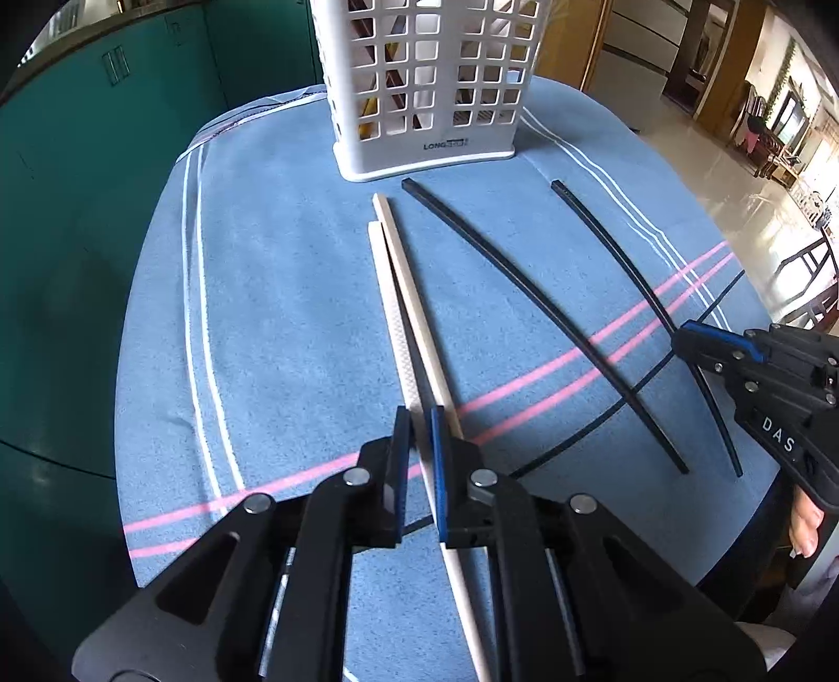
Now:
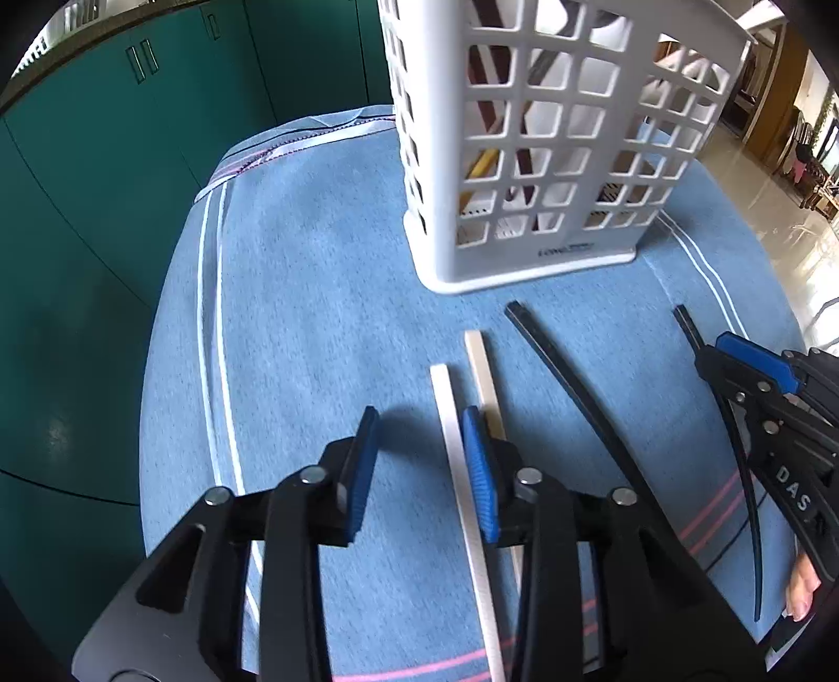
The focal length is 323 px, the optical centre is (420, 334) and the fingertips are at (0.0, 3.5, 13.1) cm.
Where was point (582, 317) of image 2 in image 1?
[466, 188]
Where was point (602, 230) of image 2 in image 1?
[470, 127]
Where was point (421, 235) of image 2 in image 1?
[339, 141]
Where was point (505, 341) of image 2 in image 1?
[402, 202]
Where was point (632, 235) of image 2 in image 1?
[503, 134]
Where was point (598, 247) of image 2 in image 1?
[473, 143]
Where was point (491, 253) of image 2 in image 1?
[388, 148]
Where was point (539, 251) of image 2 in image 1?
[424, 145]
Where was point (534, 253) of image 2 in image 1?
[421, 147]
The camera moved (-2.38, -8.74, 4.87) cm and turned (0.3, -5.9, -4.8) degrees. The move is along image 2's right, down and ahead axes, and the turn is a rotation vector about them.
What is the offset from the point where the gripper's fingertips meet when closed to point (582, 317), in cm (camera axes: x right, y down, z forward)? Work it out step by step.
Same point in image 1: (466, 188)
Lens distortion: too large to triangulate
Depth by eye: about 15.1 cm
Right of the camera: about 8.4 cm
Down from the camera: about -0.9 cm
From the fingertips = (right, down, depth) - fingertips = (8.4, -0.9, 15.1) - (0.0, 3.5, 13.1) = (8.4, -4.4, 2.0) cm
Between the fingers? no
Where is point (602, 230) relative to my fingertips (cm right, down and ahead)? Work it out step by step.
Same point in image 1: (470, 127)
Lens distortion: too large to triangulate
Depth by eye: about 13.7 cm
Right of the camera: about 9.1 cm
Down from the camera: about -5.2 cm
From the fingertips = (right, down, depth) - fingertips = (9.1, -5.2, 13.7) - (0.0, 3.5, 13.1) = (9.1, -8.7, 0.6) cm
Between the fingers? no
